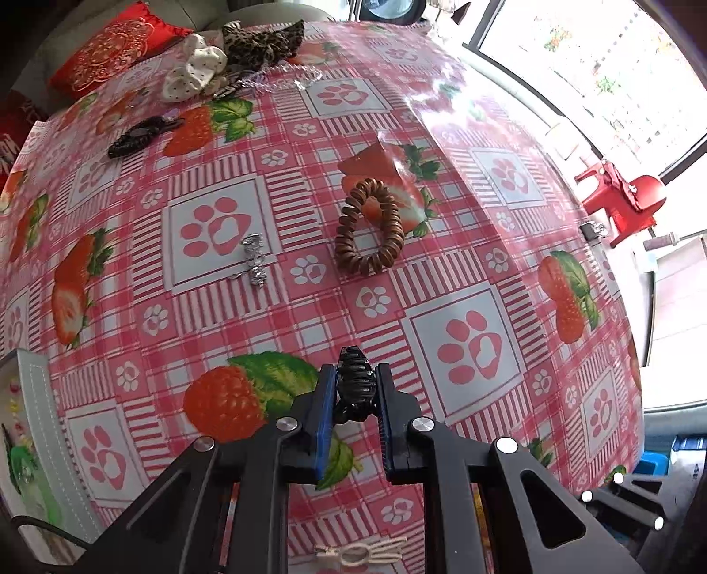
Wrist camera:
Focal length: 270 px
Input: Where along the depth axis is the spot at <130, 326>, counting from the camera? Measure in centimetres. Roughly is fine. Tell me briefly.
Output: 13 cm, roughly.
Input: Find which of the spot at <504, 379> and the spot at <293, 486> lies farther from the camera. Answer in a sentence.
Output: It's the spot at <504, 379>.
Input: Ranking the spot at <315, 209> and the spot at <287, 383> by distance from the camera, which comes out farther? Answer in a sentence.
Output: The spot at <315, 209>, it's more distant.
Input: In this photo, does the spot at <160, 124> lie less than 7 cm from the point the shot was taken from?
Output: no
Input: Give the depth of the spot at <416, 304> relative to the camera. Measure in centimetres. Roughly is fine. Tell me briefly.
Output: Somewhere near 16 cm.
